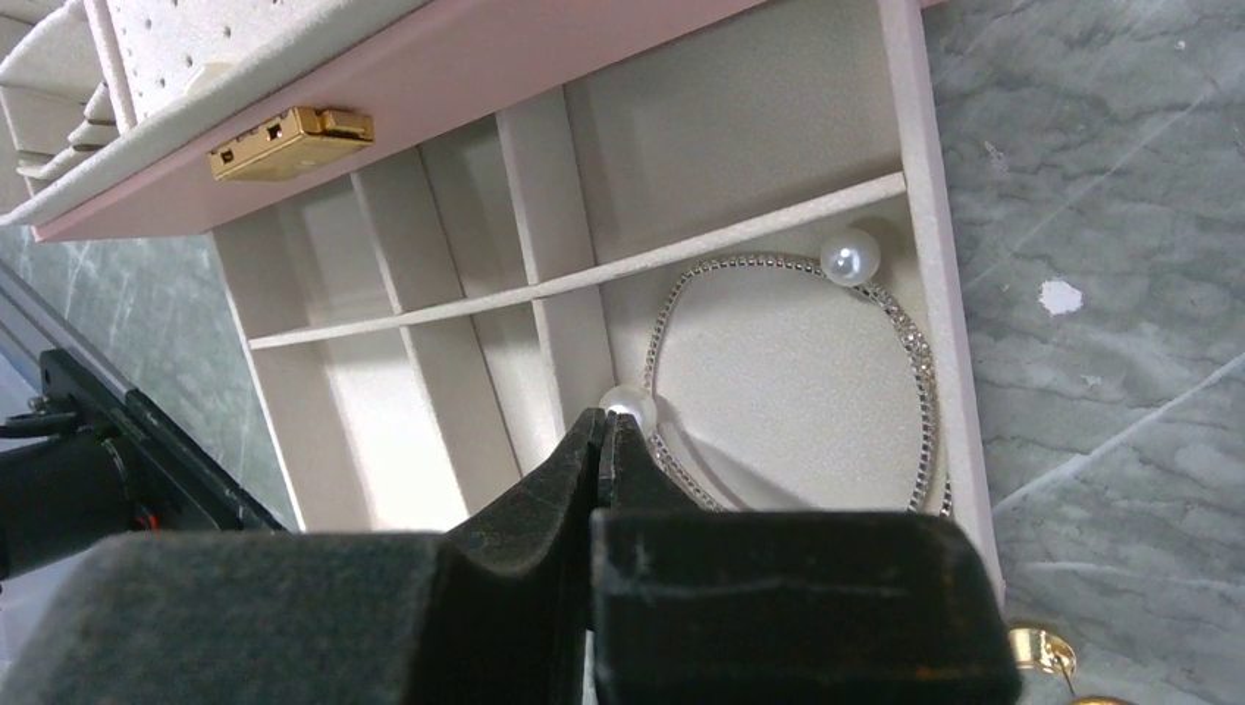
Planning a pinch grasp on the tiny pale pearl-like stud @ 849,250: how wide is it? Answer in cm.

1.1 cm

